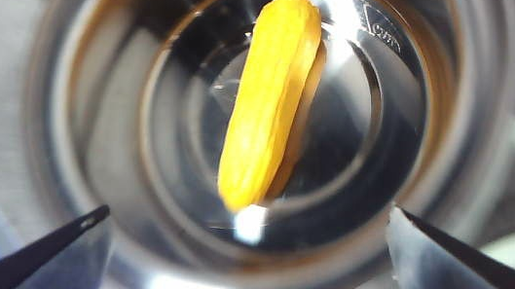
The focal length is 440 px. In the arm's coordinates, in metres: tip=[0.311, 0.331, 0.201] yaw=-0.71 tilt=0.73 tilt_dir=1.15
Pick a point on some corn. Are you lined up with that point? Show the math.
Corn: pixel (287, 28)
Going straight down, the gripper lands at: (312, 251)
Offset right in the picture ~ -0.002 m
Offset up in the picture ~ 0.121 m
Picture right, in the arm's axes = (cos(yaw), sin(yaw)) = (cos(-0.71), sin(-0.71)) = (0.758, -0.652)
Picture up, in the arm's axes = (-sin(yaw), cos(yaw)) = (0.652, 0.758)
Move = offset right * picture right + offset up * picture up = -0.002 * (0.758, -0.652) + 0.121 * (0.652, 0.758) = (0.077, 0.093) m
Goal = tip + move = (0.311, 0.331) + (0.077, 0.093) = (0.388, 0.424) m
Length of the move = sqrt(0.077**2 + 0.093**2) = 0.121 m
Lined up (within 0.02 m)? 0.121 >= 0.02, so no
